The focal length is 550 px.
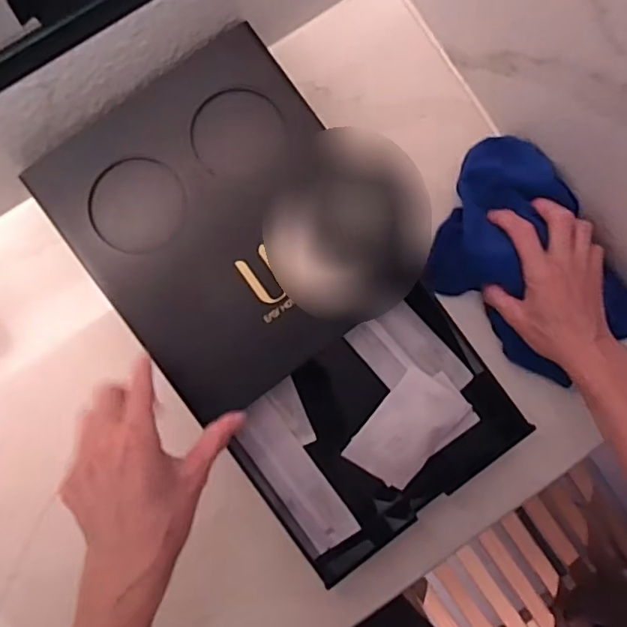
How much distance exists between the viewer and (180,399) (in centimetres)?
45.0

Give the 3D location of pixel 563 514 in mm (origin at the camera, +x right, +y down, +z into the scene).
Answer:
(386, 310, 857)

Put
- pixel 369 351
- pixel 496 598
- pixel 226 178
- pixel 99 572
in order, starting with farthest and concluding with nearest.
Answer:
pixel 496 598 > pixel 369 351 > pixel 226 178 > pixel 99 572

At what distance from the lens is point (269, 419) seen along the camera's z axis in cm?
49.5

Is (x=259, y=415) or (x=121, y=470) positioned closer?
(x=121, y=470)

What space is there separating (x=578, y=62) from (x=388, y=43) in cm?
20.9

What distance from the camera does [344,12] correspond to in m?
0.56

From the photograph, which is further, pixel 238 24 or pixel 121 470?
pixel 238 24

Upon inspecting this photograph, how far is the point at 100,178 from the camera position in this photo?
0.46 m

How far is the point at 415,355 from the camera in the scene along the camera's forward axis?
500 millimetres

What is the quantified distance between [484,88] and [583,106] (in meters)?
0.12

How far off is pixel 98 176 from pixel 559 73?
1.231ft

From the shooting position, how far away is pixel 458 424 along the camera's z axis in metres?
0.49

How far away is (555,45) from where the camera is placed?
41.7 centimetres

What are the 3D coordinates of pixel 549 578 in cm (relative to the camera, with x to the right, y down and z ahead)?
(36.1, 40.6, 84.9)

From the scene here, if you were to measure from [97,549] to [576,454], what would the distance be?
43.7 cm

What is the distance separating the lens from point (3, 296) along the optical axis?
1.762ft

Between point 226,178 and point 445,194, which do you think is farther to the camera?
point 445,194

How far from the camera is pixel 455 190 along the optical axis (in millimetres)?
540

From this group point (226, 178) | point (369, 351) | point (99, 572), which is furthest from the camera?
point (369, 351)

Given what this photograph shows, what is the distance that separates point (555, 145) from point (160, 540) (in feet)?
1.45

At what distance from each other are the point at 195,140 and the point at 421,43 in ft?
0.84

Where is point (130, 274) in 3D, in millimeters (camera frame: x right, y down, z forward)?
(-149, -32, 450)
